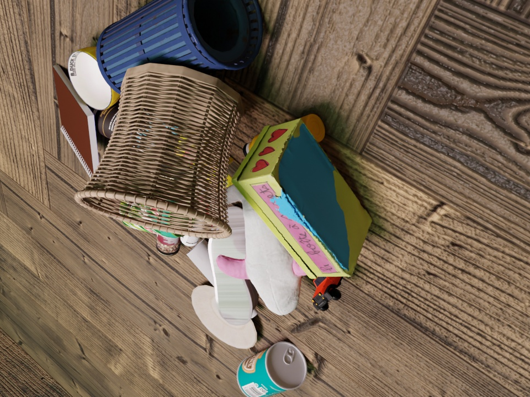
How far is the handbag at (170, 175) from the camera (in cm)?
100.5
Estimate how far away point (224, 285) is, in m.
1.06
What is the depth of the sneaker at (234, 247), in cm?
100.2
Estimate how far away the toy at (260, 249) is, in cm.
88.3
